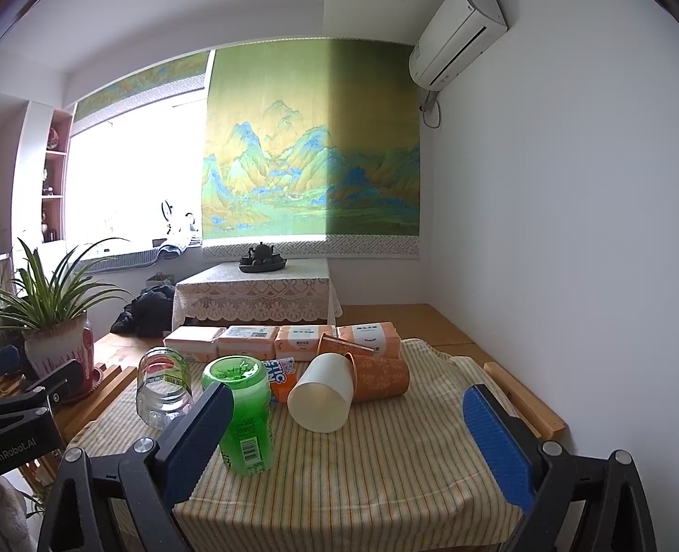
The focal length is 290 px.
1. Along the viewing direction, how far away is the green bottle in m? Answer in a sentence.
It's about 0.230 meters away.
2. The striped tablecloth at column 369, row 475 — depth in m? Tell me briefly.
Maybe 0.247 meters.
